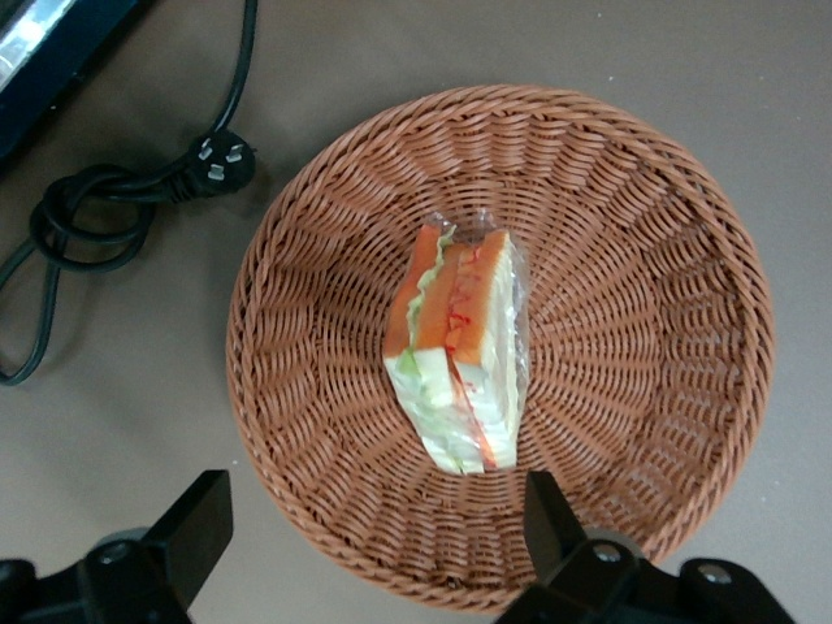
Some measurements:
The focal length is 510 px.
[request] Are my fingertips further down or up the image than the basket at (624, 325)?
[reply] The fingertips are further down in the image.
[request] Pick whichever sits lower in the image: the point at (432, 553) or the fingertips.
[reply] The point at (432, 553) is lower in the image.
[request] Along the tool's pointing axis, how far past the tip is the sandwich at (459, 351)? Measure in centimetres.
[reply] 3.5 centimetres in the pointing direction.
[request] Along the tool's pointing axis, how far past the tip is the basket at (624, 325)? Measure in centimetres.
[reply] 14.5 centimetres in the pointing direction.
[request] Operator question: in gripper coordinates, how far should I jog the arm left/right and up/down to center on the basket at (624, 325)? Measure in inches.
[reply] The gripper should go 5.4 inches right and 1.0 inches up.
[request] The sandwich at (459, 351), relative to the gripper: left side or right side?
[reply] I'd say right.
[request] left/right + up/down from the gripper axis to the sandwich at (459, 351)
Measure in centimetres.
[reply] Move 2.8 centimetres right and 3.5 centimetres up.
